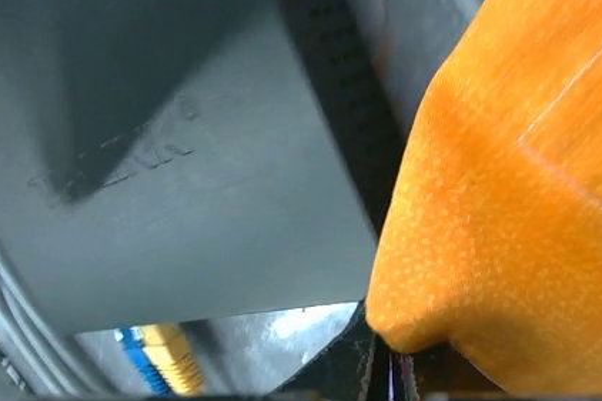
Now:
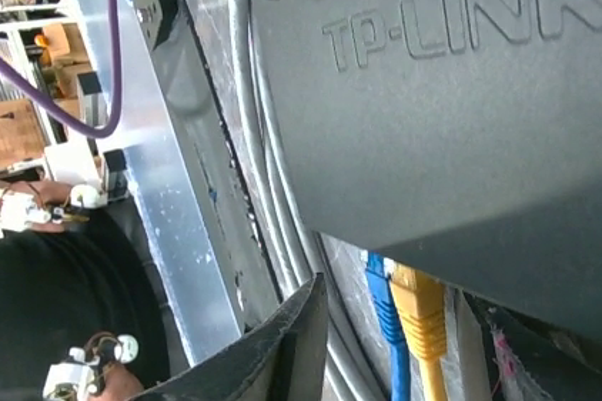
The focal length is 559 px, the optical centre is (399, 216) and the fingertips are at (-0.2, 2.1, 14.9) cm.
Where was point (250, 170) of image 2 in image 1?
out of view
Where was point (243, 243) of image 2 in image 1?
[3, 391]
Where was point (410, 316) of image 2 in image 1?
[166, 365]
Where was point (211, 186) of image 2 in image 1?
out of view
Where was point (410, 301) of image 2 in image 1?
[163, 354]
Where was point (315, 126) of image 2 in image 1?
[45, 254]
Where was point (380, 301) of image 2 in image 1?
[142, 368]
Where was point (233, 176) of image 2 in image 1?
out of view
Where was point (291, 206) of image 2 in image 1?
[42, 329]
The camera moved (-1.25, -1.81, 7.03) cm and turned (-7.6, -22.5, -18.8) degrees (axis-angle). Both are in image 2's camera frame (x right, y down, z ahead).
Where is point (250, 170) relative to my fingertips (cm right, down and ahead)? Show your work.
In image 1: out of view, so can't triangulate
Estimated depth ≈ 29.4 cm
Right of the camera = (x - centre x) · depth / focal length = (250 - 399) · 29.4 / 559 = -7.8 cm
Down from the camera = (y - centre y) · depth / focal length = (170 - 216) · 29.4 / 559 = -2.4 cm
Offset = (right, down, depth) - fingertips = (-7.8, -2.4, 29.4) - (-0.2, 2.1, 14.9) = (-7.6, -4.5, 14.5) cm
Between the fingers? no
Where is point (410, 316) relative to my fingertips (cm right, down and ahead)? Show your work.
In image 1: (166, 365)
Lens distortion: small
Without the rotation = (166, 365) rotated by (7.6, 22.5, 18.8) degrees = (377, 239)
Parallax in y = 239 - 316 = -77 px
Pixels from centre = 239 - 216 = 23 px
Depth = (focal length · move down - pixels from centre · move ahead) / parallax = (559 · (-1.81) - 23 · 7.03) / (-77) = (-1011.79 - 161.69) / (-77) = -1173.48 / (-77) = 15.2 cm
Right of the camera = (x - centre x) · depth / focal length = (410 - 399) · 15.2 / 559 = 0.3 cm
Down from the camera = (y - centre y) · depth / focal length = (316 - 216) · 15.2 / 559 = 2.7 cm
Offset = (right, down, depth) - fingertips = (0.3, 2.7, 15.2) - (-0.2, 2.1, 14.9) = (0.5, 0.6, 0.3) cm
Between the fingers? yes
